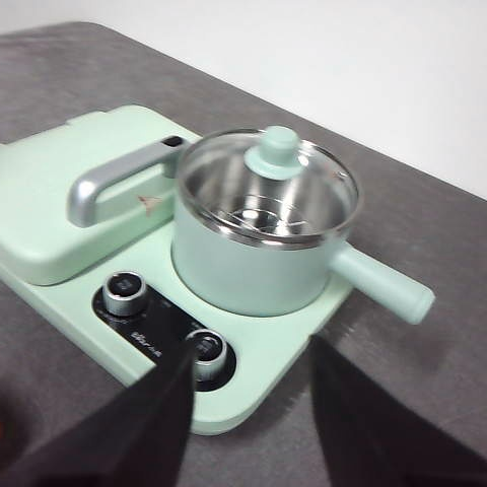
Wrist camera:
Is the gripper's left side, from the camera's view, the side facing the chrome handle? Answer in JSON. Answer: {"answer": "yes"}
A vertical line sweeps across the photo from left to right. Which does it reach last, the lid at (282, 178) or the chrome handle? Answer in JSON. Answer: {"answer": "the lid"}
